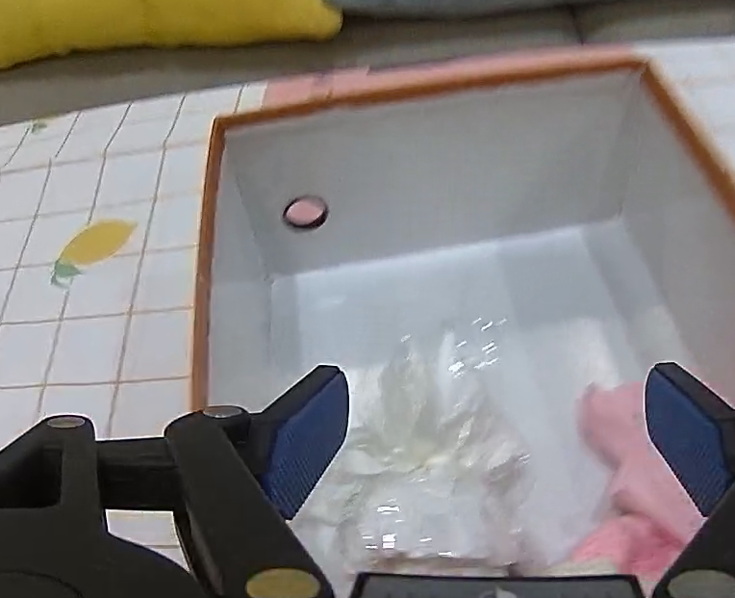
How much is the distance from the surface at (238, 421) to the pink cloth @ (629, 461)? Round it. Reply in plain English.
Answer:
The distance separating the surface at (238, 421) and the pink cloth @ (629, 461) is roughly 22 centimeters.
Tell me how far into the scene the pink cloth @ (629, 461) sits, measured from the camera. Round it. Reply in plain English.
Answer:
The pink cloth @ (629, 461) sits 29 centimeters from the camera.
Next: the surface at (415, 249) or the surface at (238, 421), which is closer to the camera? Reply in plain English.
Answer:
Out of the surface at (415, 249) and the surface at (238, 421), closest to the camera is the surface at (238, 421).
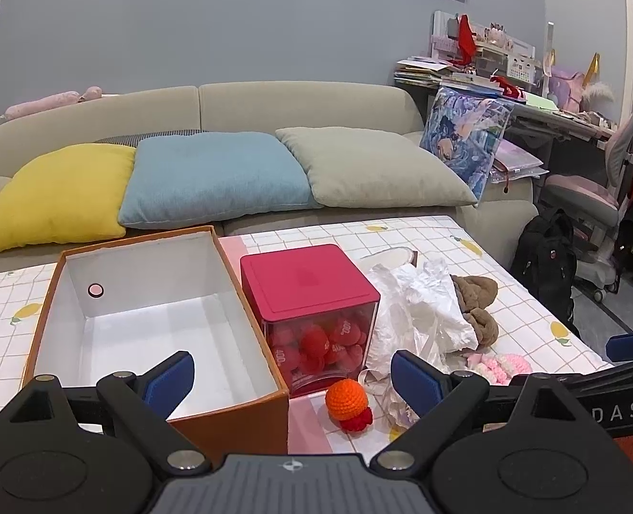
How much is the distance from the surface at (363, 52) to the open orange box @ (238, 418)? Round it. Reply in plain English.
Answer:
The distance separating the surface at (363, 52) and the open orange box @ (238, 418) is roughly 168 centimeters.
Tell me how far into the scene the open orange box @ (238, 418) sits, measured from the camera. Round it. Reply in plain English.
Answer:
The open orange box @ (238, 418) sits 22 centimeters from the camera.
Next: the red lid @ (310, 282) or the surface at (463, 473), which is closer to the camera? Reply in plain English.
Answer:
Out of the red lid @ (310, 282) and the surface at (463, 473), closest to the camera is the surface at (463, 473).
